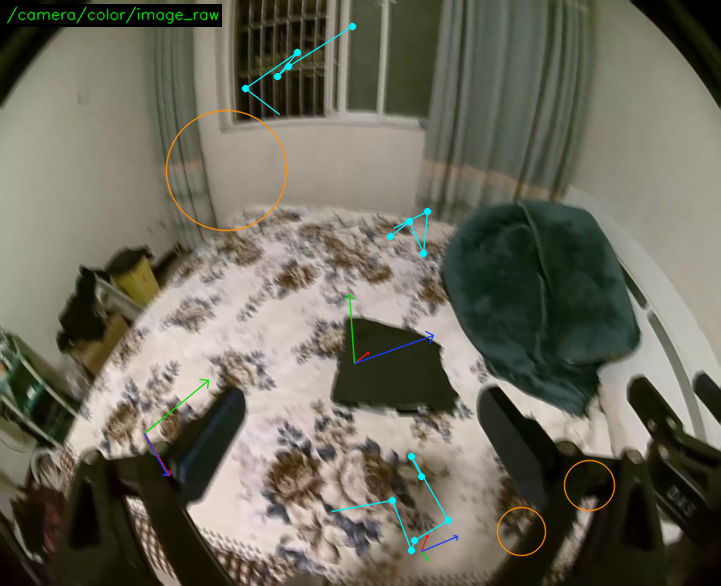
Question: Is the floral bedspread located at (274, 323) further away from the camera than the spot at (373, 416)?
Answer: yes

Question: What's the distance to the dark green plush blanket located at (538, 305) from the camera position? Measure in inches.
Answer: around 28.7 inches

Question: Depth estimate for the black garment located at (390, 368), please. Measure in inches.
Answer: around 28.0 inches

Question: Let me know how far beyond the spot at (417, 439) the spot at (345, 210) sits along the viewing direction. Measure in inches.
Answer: around 33.4 inches

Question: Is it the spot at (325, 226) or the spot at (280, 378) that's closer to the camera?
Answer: the spot at (280, 378)

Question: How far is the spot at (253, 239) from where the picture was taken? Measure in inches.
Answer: around 46.0 inches

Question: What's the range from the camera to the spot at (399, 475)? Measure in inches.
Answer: around 19.9 inches

